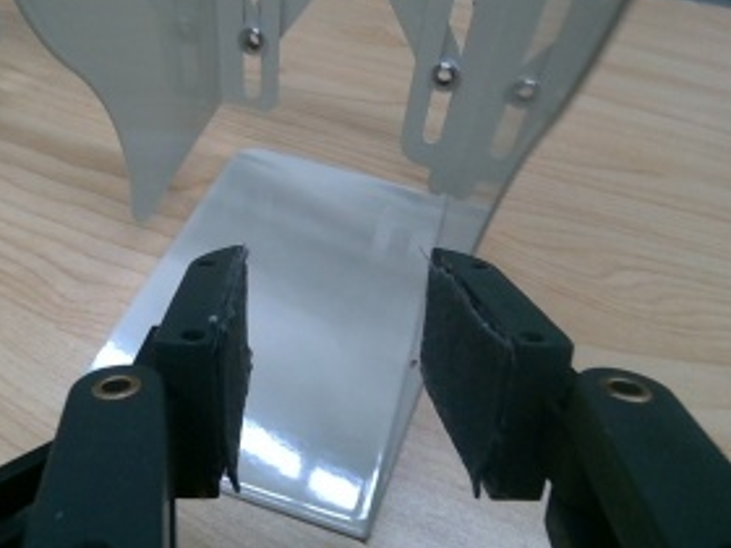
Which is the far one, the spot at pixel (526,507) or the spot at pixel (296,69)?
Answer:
The spot at pixel (296,69)
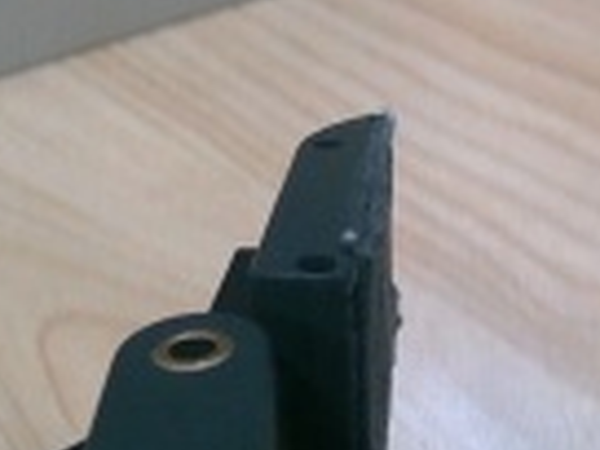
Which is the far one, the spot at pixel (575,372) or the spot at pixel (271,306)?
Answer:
The spot at pixel (575,372)
